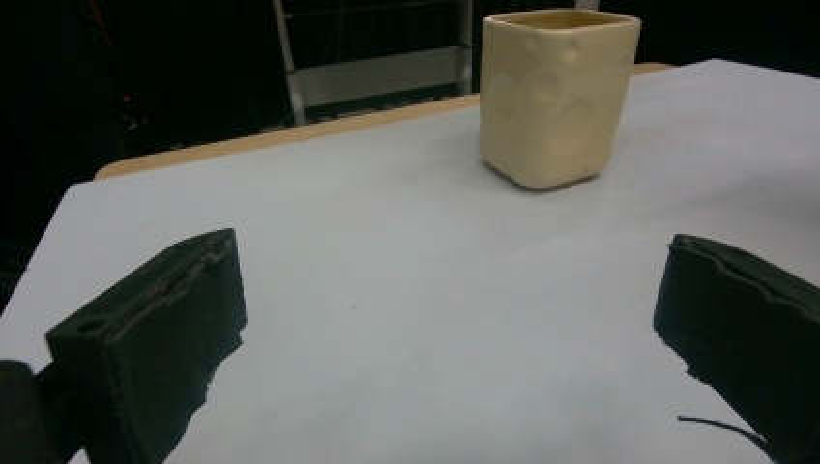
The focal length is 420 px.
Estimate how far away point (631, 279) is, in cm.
23.1
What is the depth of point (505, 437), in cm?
16.1
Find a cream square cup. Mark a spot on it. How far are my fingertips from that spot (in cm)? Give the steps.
Where the fingertips would meet: pixel (445, 260), depth ≈ 11.4 cm
Cream square cup: pixel (559, 53), depth ≈ 25.2 cm
Forward = object depth - fingertip depth = 25.2 - 11.4 = 13.8 cm
Right of the fingertips ≈ 8.1 cm
Down from the fingertips ≈ -11.6 cm
Distance = sqrt(forward^2 + right^2 + down^2) = sqrt(13.8^2 + 8.1^2 + (-11.6)^2) = 19.8 cm
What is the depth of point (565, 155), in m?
0.29
